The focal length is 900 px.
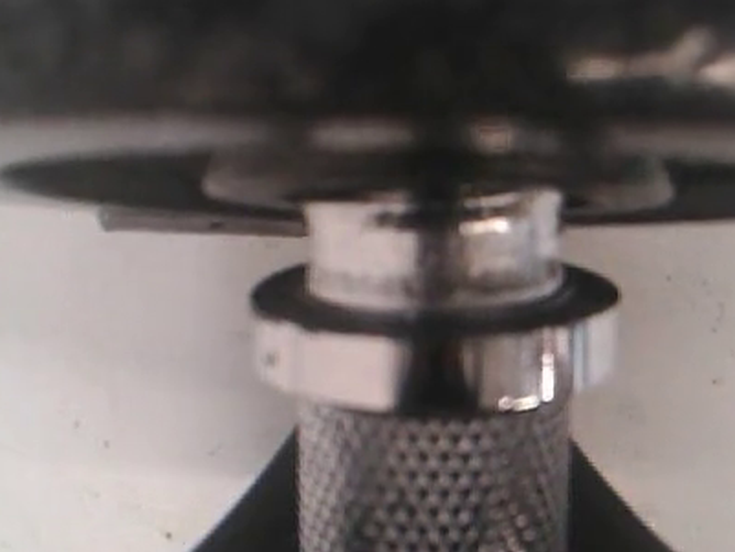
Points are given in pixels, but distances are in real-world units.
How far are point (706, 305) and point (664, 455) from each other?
0.075 feet

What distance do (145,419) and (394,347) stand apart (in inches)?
2.96

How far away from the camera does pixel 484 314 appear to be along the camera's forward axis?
0.231 feet

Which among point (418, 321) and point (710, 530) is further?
point (710, 530)

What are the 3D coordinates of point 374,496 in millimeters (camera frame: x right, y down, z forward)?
(1, 18, 73)

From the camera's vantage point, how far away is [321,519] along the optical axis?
77 millimetres

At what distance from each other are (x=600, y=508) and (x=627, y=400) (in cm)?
4.7

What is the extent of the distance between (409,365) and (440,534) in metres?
0.014

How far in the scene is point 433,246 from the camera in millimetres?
69

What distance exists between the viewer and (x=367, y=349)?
7.0 cm

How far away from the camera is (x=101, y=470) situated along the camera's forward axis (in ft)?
0.447

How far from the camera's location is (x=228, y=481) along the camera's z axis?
135 millimetres

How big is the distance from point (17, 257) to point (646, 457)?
0.309ft

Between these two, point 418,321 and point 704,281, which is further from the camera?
point 704,281

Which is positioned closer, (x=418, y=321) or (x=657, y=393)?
(x=418, y=321)

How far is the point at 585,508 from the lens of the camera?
0.085m

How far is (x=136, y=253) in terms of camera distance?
0.130 metres

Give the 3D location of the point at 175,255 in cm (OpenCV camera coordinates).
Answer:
(-2.7, -0.3, 13.0)

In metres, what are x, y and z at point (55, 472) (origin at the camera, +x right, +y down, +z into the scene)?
(-0.045, 0.028, 0.137)

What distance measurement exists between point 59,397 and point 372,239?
0.264 ft

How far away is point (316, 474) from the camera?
7.7 centimetres
